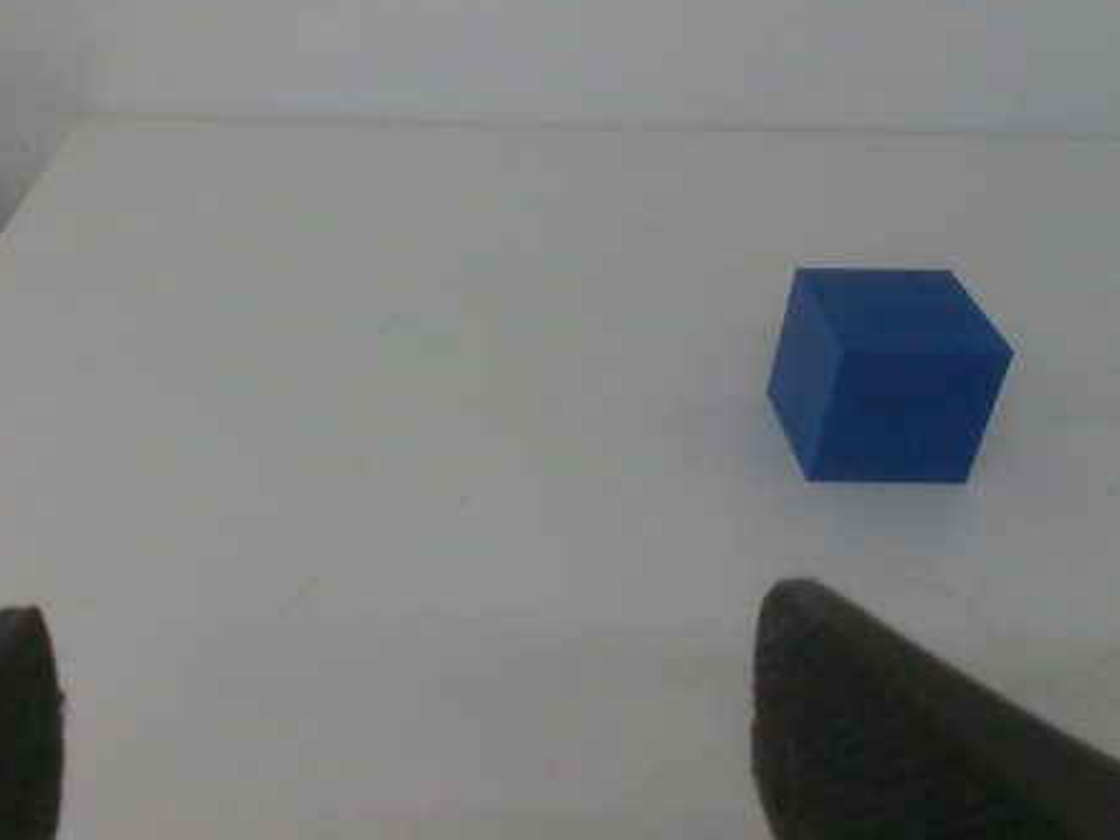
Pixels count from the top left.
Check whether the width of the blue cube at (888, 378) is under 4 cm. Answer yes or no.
No.
